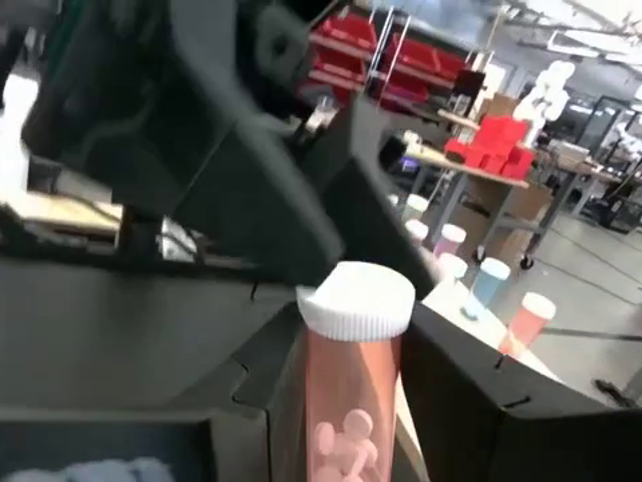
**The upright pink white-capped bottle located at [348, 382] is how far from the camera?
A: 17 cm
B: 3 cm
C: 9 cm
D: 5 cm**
C

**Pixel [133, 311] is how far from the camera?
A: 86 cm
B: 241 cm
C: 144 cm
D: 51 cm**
D

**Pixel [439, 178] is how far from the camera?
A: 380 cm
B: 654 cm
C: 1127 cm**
A

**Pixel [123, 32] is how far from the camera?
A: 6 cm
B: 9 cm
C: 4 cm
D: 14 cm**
B

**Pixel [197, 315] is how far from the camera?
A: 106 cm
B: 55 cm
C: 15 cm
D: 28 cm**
B

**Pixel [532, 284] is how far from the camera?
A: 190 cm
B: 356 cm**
B

